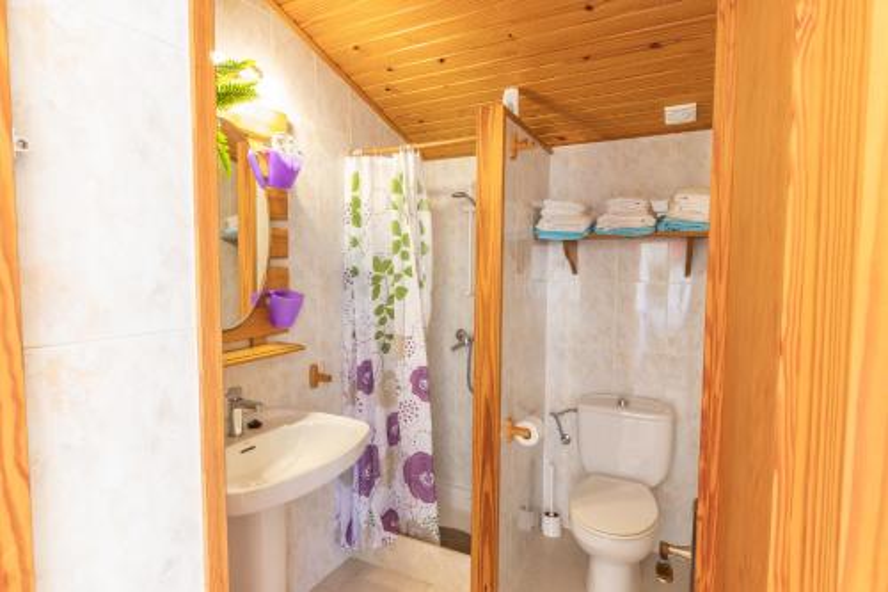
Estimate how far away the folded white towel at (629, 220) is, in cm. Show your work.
Edges: (596, 221), (656, 222)
Real size: about 28.2 cm
Size in the image = sqrt((656 - 596)^2 + (222 - 221)^2) = 60 px
Focal length: about 450 px
Depth = focal length * real size / size in the image = 450 * 28.2 / 60 = 211.5 cm
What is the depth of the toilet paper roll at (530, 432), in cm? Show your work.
Edges: (529, 416), (528, 446)
Real size: about 11.9 cm
Size in the image = sqrt((529 - 528)^2 + (446 - 416)^2) = 30 px
Depth = focal length * real size / size in the image = 450 * 11.9 / 30 = 178.5 cm
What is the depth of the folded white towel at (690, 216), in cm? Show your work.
Edges: (666, 214), (709, 217)
Real size: about 18.8 cm
Size in the image = sqrt((709 - 666)^2 + (217 - 214)^2) = 43 px
Depth = focal length * real size / size in the image = 450 * 18.8 / 43 = 196.7 cm
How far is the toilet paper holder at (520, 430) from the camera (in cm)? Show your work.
Edges: (505, 431), (531, 431)
Real size: about 10.1 cm
Size in the image = 531 - 505 = 26 px
Depth = focal length * real size / size in the image = 450 * 10.1 / 26 = 174.8 cm
